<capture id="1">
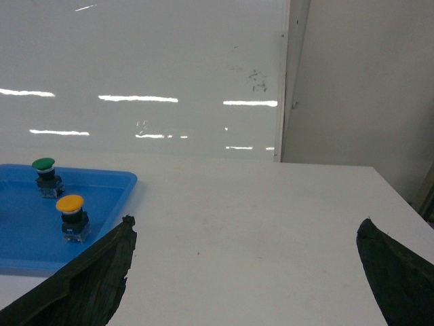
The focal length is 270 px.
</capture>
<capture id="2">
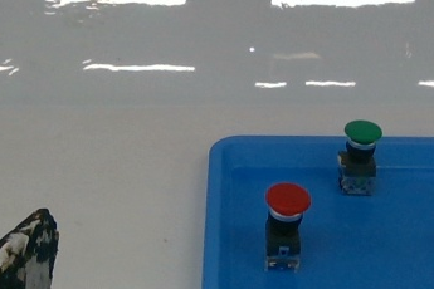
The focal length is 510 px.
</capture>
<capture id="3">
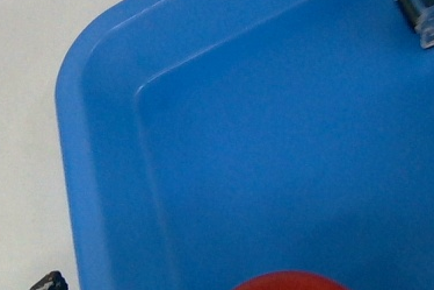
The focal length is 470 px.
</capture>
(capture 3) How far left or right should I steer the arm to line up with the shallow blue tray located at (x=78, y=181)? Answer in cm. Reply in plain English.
6.0 centimeters to the left to line up with the shallow blue tray located at (x=78, y=181).
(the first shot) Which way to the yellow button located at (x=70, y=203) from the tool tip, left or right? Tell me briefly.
Left, judging by the image.
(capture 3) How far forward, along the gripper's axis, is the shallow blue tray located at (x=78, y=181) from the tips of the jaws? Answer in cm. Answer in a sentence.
That'd be 7.3 centimeters.
